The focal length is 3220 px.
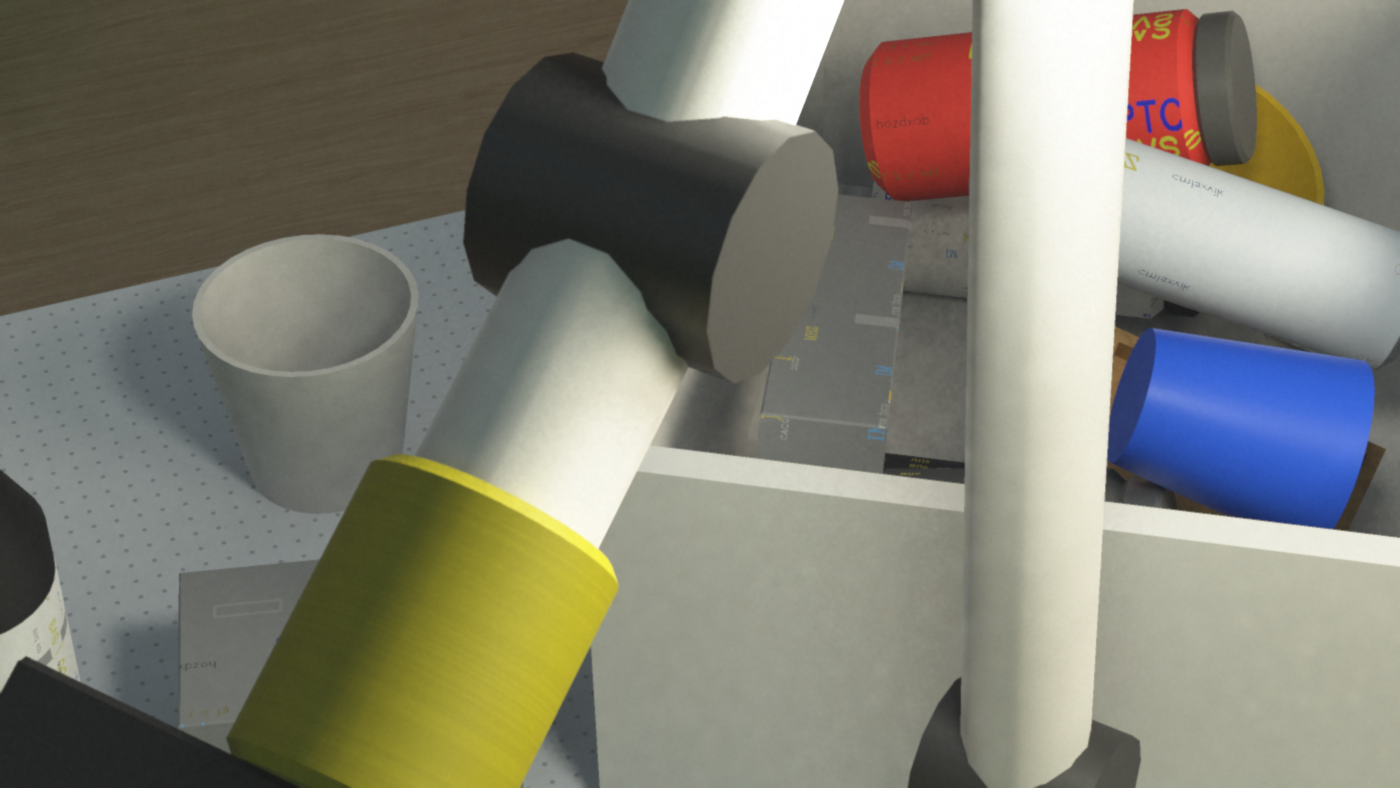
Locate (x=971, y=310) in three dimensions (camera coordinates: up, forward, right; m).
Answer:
(0.023, 0.896, 0.076)

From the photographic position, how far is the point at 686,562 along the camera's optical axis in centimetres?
109.3

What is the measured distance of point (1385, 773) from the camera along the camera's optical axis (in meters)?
1.089

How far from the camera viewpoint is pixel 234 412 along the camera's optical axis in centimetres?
128.1

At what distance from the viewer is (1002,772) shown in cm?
100.8

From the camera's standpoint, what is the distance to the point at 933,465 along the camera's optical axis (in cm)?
124.8

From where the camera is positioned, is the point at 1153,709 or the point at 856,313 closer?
the point at 1153,709

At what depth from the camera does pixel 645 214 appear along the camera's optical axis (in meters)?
0.635

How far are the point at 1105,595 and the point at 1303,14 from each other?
0.390 meters

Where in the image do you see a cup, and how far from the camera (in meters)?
(311, 328), 1.331 meters

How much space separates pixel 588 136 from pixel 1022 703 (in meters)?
0.388

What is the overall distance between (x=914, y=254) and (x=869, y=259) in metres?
0.130

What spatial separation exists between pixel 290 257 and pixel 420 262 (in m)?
0.128

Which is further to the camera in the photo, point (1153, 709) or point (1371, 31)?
point (1371, 31)

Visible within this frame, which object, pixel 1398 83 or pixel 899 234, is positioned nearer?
pixel 899 234

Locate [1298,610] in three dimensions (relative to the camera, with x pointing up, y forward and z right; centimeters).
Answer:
(-7.1, 104.9, 19.5)

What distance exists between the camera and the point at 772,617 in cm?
110.2

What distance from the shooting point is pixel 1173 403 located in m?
1.100
